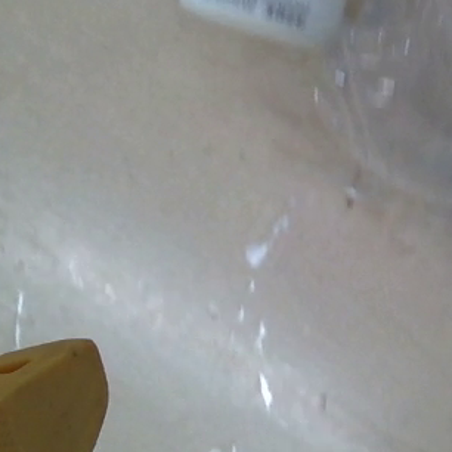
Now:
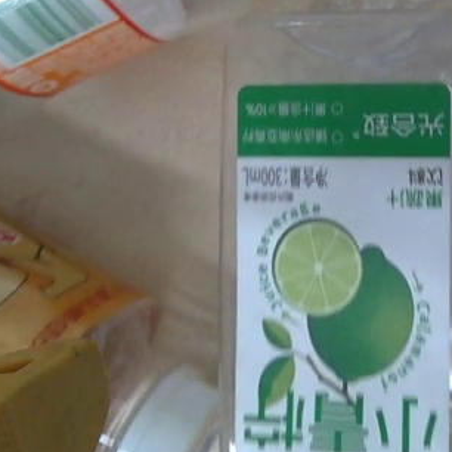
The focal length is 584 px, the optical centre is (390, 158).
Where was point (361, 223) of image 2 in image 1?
out of view
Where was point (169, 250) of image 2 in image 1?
out of view
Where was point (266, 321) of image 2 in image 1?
out of view
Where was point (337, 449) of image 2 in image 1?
out of view
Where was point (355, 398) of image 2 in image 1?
out of view
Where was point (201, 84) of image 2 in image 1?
out of view
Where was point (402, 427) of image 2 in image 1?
out of view
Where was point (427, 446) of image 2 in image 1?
out of view
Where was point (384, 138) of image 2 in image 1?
out of view
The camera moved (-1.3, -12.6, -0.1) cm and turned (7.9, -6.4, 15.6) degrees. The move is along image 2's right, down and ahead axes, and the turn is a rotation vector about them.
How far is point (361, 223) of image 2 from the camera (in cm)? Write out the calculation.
In image 1: out of view, so can't triangulate
Depth by eye ≈ 13.8 cm
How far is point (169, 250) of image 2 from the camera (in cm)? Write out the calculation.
In image 1: out of view, so can't triangulate
Depth by eye ≈ 18.8 cm
